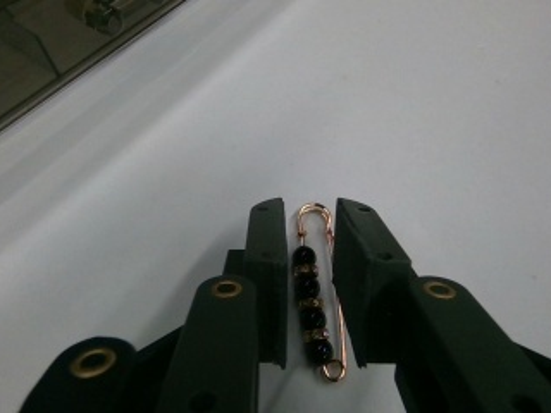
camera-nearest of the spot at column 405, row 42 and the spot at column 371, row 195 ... The spot at column 371, row 195
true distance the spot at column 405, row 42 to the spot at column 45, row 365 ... 19.2 centimeters
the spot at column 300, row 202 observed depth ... 13.4 centimeters
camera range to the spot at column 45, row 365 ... 10.5 centimeters
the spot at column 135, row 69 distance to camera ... 15.9 centimeters
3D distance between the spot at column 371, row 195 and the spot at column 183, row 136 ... 7.5 centimeters
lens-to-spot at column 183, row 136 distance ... 14.4 centimeters
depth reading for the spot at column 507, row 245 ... 13.1 centimeters
